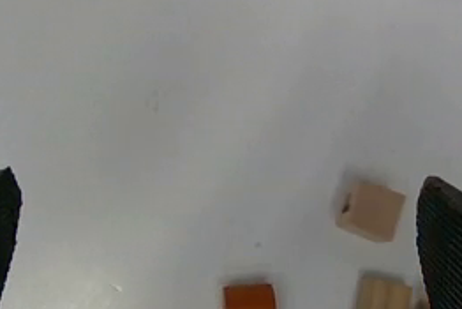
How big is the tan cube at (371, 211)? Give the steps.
Physical span ≈ 3.3 cm
Opposite edges: (346, 201), (397, 221)
Apparent span = √((397 - 346)² + (221 - 201)²) = 55 px
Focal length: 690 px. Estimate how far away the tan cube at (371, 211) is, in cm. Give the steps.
Depth = focal length · physical span / apparent span = 690 · 3.3 / 55 = 41.4 cm
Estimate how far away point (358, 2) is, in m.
0.479
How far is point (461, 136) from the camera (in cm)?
46.4
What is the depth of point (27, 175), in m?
0.430
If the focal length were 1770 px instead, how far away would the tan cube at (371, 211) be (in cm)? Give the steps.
Depth = focal length · physical span / apparent span = 1770 · 3.3 / 55 = 106.2 cm
